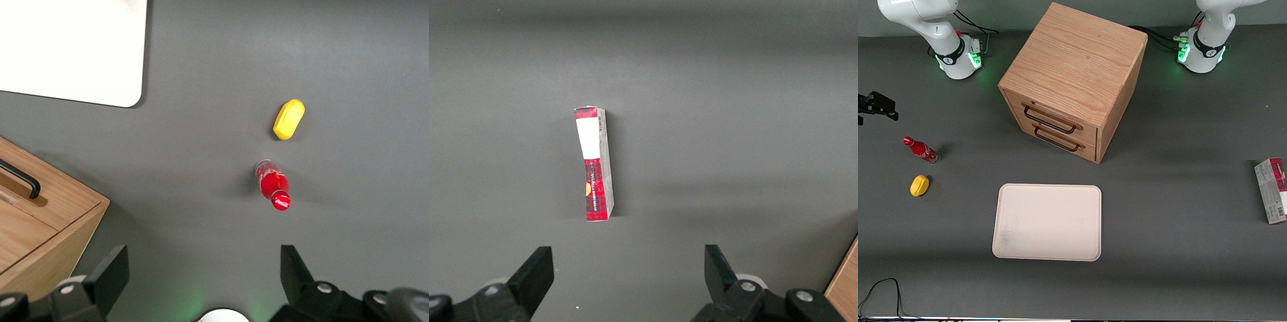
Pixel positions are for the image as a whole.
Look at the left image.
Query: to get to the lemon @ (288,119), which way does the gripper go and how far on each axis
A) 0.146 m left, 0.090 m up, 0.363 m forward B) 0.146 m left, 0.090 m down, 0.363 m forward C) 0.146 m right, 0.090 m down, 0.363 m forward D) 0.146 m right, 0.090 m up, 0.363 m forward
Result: D)
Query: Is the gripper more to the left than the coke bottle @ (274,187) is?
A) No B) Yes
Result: B)
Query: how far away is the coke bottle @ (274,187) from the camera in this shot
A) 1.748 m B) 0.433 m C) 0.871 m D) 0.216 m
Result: B)
